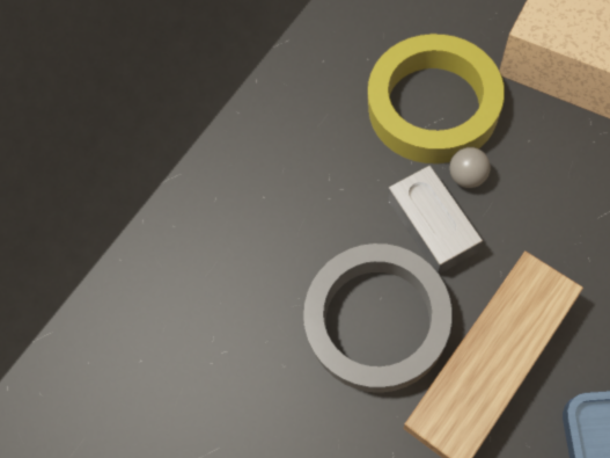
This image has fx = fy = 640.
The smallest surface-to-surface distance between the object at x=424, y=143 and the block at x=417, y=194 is 0.015 meters.
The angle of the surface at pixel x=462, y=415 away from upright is 90°.
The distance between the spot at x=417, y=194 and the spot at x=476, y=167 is 0.048 meters.
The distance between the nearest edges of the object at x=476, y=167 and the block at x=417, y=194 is 0.013 meters.
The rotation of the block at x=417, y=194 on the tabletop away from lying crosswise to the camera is 62°.
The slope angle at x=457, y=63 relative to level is 89°.
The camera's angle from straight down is 24°.
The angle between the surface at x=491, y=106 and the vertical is 90°.
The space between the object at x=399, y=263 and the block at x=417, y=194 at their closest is 0.006 meters.
